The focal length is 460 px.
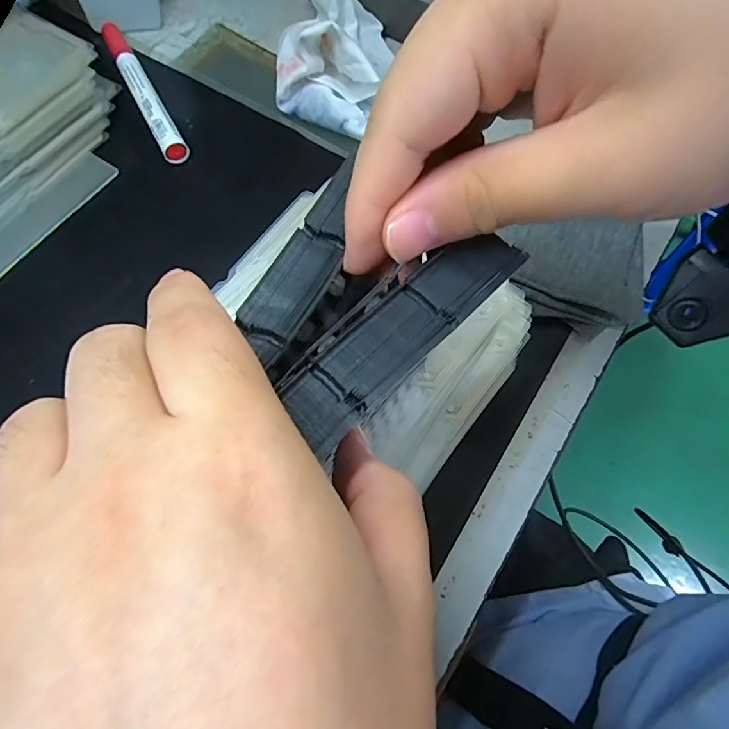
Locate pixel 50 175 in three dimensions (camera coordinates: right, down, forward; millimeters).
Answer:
(-211, -127, 310)

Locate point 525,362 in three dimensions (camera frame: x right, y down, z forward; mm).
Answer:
(96, -1, 275)

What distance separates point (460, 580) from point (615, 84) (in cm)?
21.7

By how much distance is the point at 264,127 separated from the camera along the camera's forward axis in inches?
13.20

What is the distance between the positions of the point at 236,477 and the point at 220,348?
0.031 metres

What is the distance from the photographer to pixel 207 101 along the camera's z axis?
0.342 metres

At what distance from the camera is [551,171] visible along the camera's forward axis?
104 millimetres

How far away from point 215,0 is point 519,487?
0.443m

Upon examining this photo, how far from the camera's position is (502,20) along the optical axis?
8.9 cm

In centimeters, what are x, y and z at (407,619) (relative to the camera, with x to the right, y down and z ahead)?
(0.9, 5.3, 9.6)

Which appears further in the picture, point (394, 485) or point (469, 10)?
point (394, 485)

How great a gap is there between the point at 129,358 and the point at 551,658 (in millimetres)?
366

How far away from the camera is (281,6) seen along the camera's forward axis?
1.267ft

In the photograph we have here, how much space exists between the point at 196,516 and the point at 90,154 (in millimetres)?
333

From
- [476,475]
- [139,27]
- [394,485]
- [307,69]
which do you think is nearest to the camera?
[394,485]

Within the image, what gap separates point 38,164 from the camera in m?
0.299

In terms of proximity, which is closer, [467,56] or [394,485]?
[467,56]

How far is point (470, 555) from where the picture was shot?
237mm

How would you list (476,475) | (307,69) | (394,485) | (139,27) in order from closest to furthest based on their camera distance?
(394,485) < (476,475) < (307,69) < (139,27)

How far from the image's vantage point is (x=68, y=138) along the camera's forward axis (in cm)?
30.7

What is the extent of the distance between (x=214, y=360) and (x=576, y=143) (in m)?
0.090

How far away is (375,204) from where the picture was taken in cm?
11.8

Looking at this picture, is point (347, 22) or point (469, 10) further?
point (347, 22)
